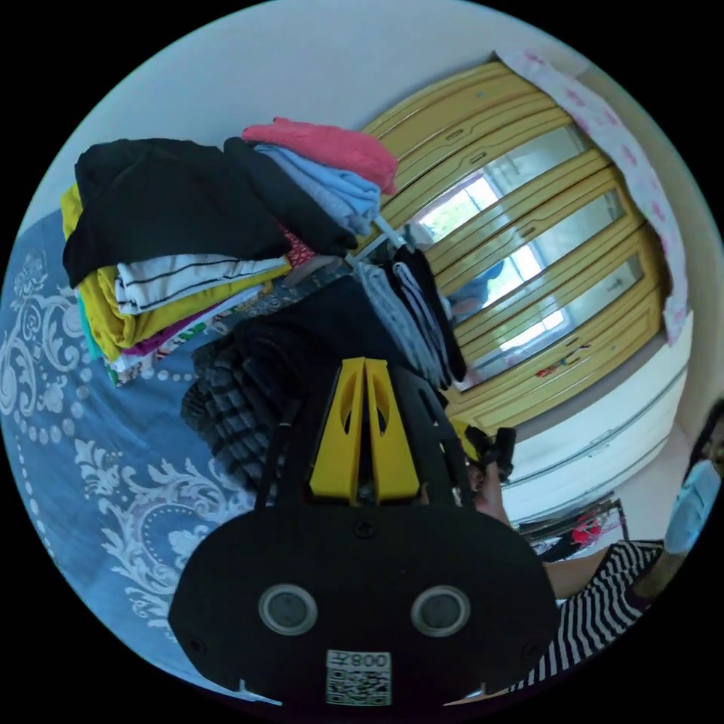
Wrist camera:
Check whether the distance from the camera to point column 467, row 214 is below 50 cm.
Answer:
No.
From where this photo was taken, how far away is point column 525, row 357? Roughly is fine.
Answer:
134 cm.
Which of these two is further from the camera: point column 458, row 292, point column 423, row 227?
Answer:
Point column 458, row 292.
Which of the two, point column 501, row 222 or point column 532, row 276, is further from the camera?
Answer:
Point column 532, row 276.
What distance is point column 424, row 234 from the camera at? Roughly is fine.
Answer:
102 cm.
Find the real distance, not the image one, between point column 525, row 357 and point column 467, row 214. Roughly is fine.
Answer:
111 cm.
